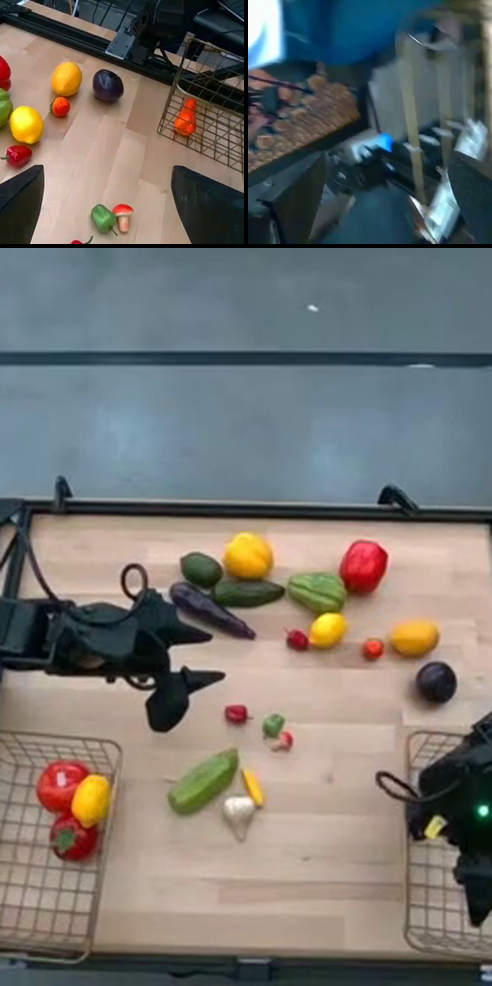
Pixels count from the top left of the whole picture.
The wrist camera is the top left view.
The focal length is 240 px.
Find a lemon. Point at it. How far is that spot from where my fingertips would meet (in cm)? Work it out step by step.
Where the fingertips would meet: at (109, 177), depth ~ 11.0 cm
Lemon: at (26, 123), depth ~ 35.7 cm
Ahead = object depth - fingertip depth = 35.7 - 11.0 = 24.7 cm
Right of the fingertips ~ -10.1 cm
Down from the fingertips ~ -3.7 cm
Total distance = sqrt(ahead**2 + right**2 + down**2) = sqrt(24.7**2 + (-10.1)**2 + (-3.7)**2) = 26.9 cm
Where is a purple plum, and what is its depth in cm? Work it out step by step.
Location: (108, 85)
Opposite edges: (108, 70), (108, 103)
Span in pixels = 103 - 70 = 33 px
Real span ~ 6.5 cm
Distance = focal length * real span / span in pixels = 240 * 6.5 / 33 = 47.3 cm
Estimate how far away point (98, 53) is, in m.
0.609
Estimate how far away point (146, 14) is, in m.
0.526
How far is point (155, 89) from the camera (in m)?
0.574
